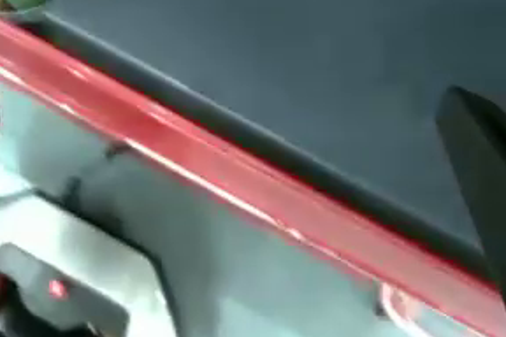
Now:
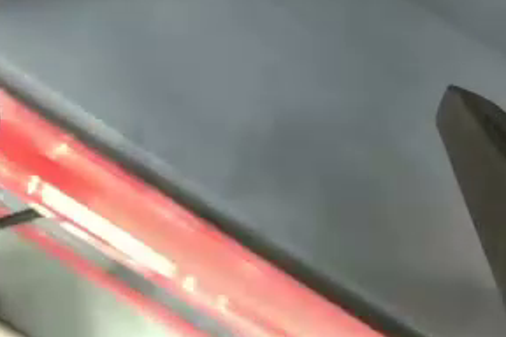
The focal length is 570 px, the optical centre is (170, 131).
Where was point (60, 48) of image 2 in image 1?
[150, 21]
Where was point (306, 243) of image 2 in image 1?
[414, 201]
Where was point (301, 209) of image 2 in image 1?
[408, 166]
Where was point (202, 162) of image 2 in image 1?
[299, 124]
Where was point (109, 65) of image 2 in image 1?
[199, 33]
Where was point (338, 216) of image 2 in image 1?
[450, 172]
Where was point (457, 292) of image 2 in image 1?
out of view
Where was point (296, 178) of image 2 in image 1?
[401, 133]
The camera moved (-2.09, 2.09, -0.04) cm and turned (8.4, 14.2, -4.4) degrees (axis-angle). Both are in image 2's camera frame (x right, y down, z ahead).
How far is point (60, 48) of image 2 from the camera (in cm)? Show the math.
In image 1: (150, 21)
Lens distortion: small
Without the rotation = (150, 21) rotated by (-8.4, -14.2, 4.4) degrees = (11, 97)
Parallax in x = 11 - 60 = -49 px
Pixels from centre = 11 - 170 = -159 px
Depth = (focal length × move right - pixels from centre × move ahead) / parallax = (570 × (-2.09) - (-159) × (-0.04)) / (-49) = (-1191.3 - 6.36) / (-49) = -1197.66 / (-49) = 24.4 cm
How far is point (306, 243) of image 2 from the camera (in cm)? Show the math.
In image 1: (414, 201)
Lens distortion: small
Without the rotation = (414, 201) rotated by (-8.4, -14.2, 4.4) degrees = (256, 293)
Parallax in x = 256 - 306 = -50 px
Pixels from centre = 256 - 170 = 86 px
Depth = (focal length × move right - pixels from centre × move ahead) / parallax = (570 × (-2.09) - 86 × (-0.04)) / (-50) = (-1191.3 - (-3.44)) / (-50) = -1187.86 / (-50) = 23.8 cm
